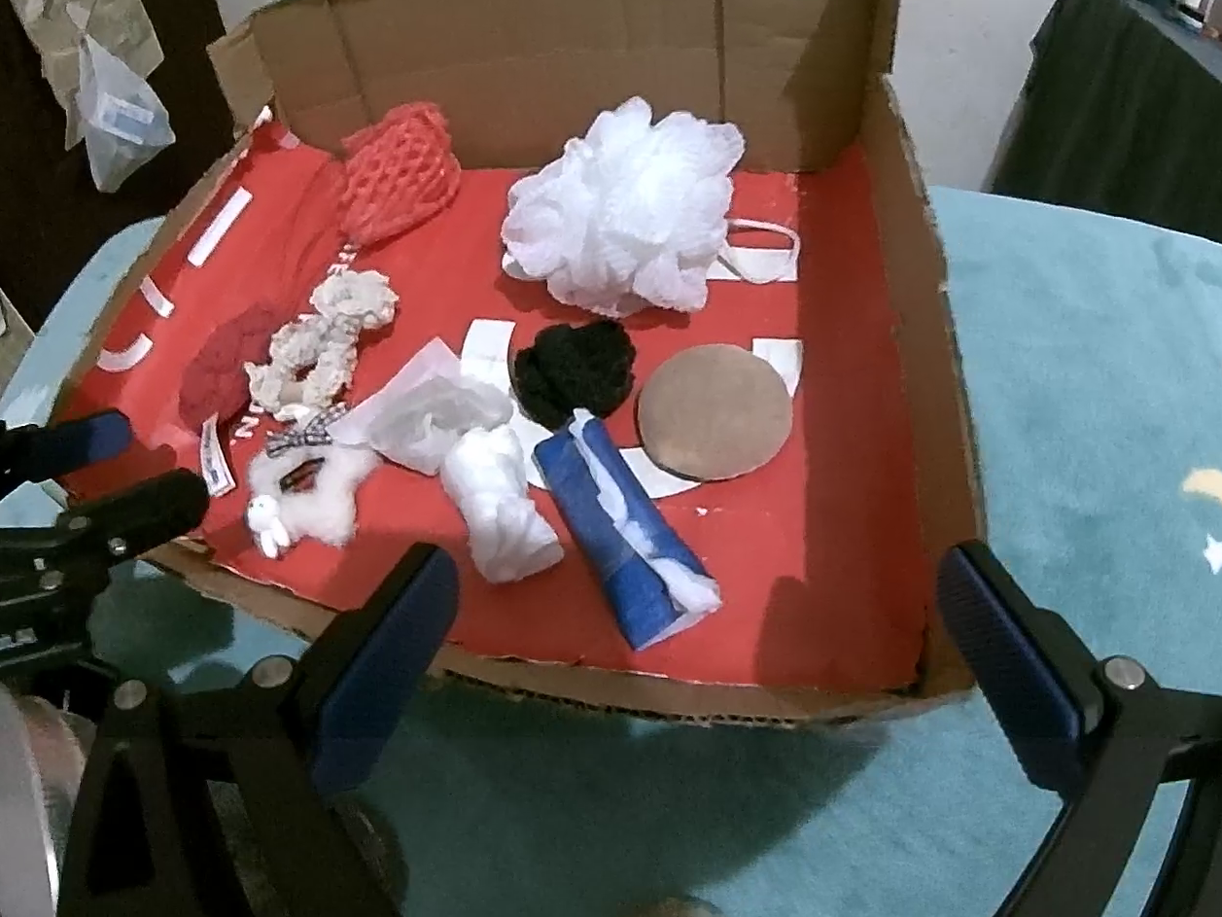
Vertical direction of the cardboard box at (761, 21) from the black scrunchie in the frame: up
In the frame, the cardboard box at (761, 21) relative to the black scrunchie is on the right.
